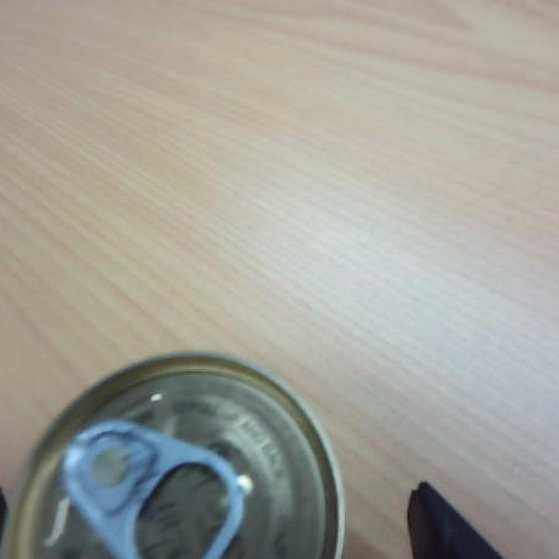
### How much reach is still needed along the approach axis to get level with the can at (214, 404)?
1.4 cm

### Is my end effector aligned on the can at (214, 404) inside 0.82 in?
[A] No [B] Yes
B

